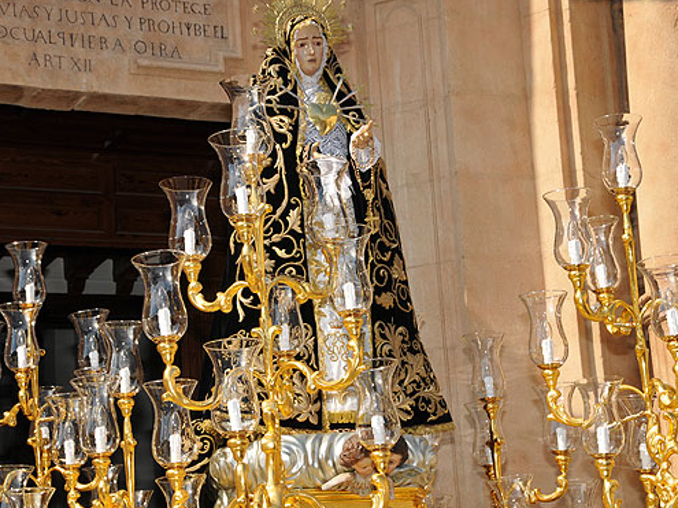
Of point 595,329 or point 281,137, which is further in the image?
point 595,329

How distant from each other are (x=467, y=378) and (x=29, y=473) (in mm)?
3121

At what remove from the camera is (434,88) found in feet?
25.1

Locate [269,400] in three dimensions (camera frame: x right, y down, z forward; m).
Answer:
(-0.17, 0.36, 3.57)

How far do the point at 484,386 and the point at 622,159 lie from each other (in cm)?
97

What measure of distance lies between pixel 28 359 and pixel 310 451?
1.06 metres

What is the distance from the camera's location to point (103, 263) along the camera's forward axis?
7.91 m

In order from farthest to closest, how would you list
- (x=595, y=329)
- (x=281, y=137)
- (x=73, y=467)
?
(x=595, y=329) → (x=281, y=137) → (x=73, y=467)

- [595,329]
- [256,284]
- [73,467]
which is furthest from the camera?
[595,329]

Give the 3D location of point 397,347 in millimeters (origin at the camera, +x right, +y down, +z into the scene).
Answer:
(236, 374, 5854)

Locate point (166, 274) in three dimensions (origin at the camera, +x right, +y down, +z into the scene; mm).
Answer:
(-446, 53, 3760)

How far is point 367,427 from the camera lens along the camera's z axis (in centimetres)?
372

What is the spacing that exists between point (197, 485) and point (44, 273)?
339cm

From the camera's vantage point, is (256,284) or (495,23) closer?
(256,284)

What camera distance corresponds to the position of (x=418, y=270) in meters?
7.50

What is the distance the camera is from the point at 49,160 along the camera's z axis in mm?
7449

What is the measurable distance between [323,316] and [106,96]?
2242 mm

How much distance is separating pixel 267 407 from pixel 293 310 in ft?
2.26

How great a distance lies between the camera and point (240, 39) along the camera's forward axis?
25.1ft

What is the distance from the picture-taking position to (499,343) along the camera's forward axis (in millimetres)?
5009

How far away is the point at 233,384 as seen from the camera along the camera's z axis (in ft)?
11.9

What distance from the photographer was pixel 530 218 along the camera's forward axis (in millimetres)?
7641
